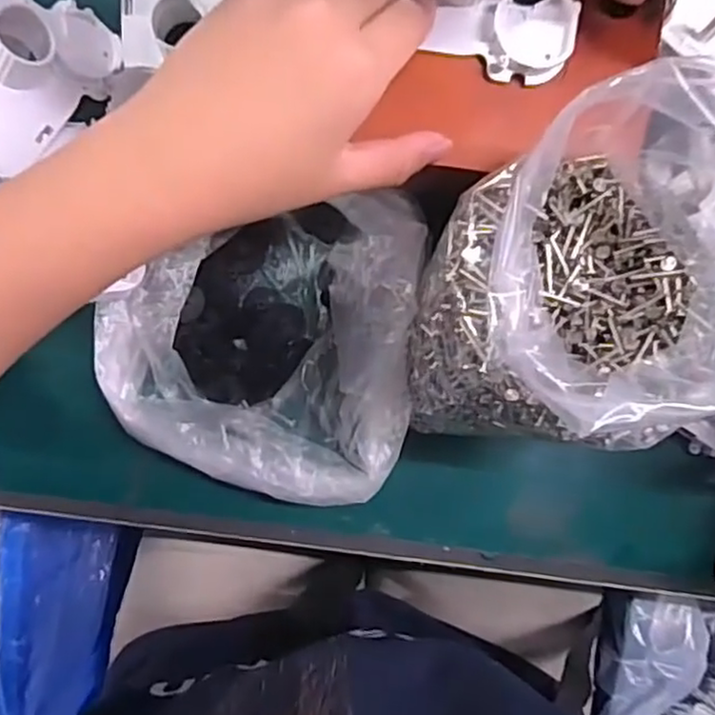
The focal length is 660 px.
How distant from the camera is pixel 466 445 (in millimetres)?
351

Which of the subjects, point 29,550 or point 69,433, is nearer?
point 69,433

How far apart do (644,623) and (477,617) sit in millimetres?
130

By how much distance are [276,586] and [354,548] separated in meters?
0.165

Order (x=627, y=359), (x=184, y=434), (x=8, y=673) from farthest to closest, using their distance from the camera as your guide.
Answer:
1. (x=8, y=673)
2. (x=184, y=434)
3. (x=627, y=359)

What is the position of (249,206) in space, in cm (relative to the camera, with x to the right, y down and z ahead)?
(-4.0, -5.3, 24.3)

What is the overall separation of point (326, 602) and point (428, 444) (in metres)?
0.152

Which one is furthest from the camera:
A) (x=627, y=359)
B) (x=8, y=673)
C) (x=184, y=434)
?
(x=8, y=673)

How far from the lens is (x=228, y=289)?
33.6 centimetres

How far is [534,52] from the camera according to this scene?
28.7 centimetres

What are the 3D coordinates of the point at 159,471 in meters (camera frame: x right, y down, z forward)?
(-0.107, 0.062, 0.343)

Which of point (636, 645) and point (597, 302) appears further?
point (636, 645)

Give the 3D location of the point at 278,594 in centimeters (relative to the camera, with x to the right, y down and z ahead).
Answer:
(-6.1, 18.1, 48.7)

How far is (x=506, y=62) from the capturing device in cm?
28.2

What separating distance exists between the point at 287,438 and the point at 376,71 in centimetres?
17.3

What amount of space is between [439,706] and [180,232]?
0.208 m

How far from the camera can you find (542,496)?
35.4 cm

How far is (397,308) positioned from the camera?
28.3 cm

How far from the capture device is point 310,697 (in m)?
0.231

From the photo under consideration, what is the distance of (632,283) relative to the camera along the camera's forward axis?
0.896ft

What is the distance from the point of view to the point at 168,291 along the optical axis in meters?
0.322

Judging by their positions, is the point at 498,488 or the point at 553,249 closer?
the point at 553,249

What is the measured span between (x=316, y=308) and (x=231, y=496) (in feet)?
0.357
